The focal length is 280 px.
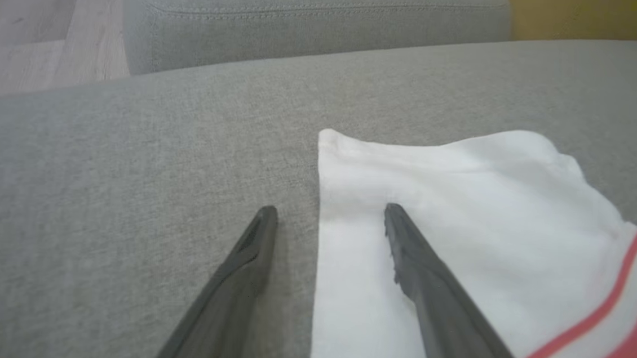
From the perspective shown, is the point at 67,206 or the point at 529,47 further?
the point at 529,47

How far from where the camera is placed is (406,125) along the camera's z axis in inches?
5.79

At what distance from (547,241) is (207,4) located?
34.2 centimetres

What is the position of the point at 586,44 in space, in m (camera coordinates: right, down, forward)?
(0.260, -0.132, 0.249)

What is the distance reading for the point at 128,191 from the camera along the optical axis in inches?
4.37

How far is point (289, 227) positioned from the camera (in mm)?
106

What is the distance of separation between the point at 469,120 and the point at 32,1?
53.18 inches

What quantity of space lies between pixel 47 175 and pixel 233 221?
82 millimetres

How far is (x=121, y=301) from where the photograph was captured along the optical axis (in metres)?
0.09

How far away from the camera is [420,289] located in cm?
7.2

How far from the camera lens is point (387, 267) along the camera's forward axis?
96 mm

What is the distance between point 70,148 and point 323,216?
0.381 ft

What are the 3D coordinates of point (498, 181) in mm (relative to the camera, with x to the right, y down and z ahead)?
(83, 1, 122)

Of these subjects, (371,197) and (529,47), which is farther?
(529,47)

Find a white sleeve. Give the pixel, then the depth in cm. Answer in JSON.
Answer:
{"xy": [448, 200], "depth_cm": 11.4}

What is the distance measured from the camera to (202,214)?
0.11 meters

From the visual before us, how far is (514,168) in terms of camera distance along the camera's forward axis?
4.98 inches

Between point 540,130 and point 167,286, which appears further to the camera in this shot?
point 540,130
